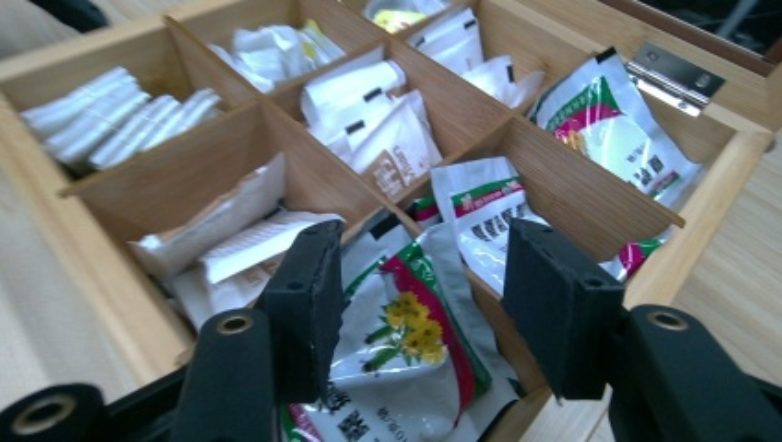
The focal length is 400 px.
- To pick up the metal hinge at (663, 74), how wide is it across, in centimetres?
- Something like 1.9 cm.
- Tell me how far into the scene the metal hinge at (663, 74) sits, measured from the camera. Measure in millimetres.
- I'd estimate 183 mm.
